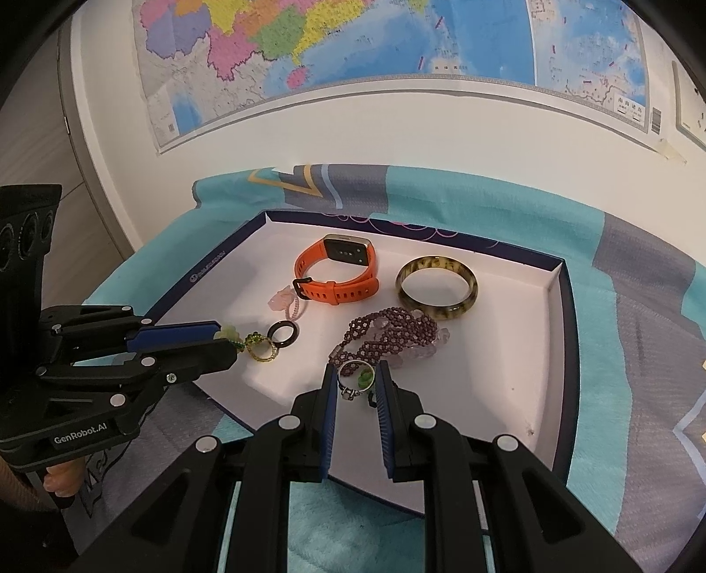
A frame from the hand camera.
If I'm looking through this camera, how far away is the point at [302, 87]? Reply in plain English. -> It's 10.2 in away.
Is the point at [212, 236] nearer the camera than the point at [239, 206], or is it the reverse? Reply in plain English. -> Should be the point at [212, 236].
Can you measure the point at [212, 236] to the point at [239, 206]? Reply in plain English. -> It comes to 4.0 in.
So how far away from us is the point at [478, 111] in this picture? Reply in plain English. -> It's 7.8 in away.
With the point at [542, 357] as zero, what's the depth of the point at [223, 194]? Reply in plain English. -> Roughly 11.3 in farther from the camera.
